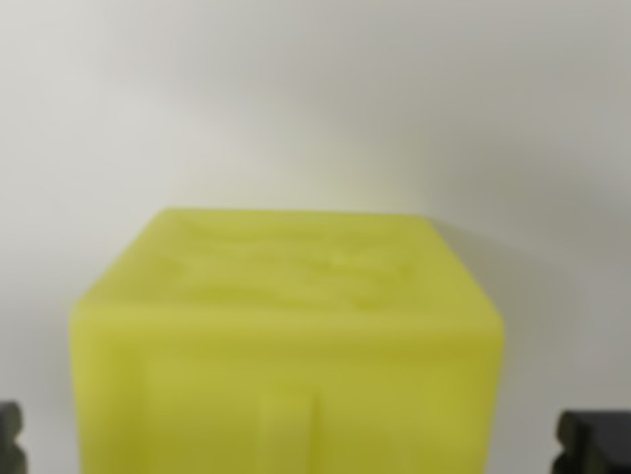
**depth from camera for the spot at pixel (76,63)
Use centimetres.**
roughly 12.2 centimetres

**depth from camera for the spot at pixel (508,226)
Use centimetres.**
roughly 13.4 centimetres

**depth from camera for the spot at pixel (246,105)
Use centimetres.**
roughly 12.6 centimetres

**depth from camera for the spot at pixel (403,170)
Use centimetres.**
roughly 13.0 centimetres

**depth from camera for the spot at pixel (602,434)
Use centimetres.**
roughly 10.2 centimetres

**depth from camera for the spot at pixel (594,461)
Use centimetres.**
roughly 10.0 centimetres

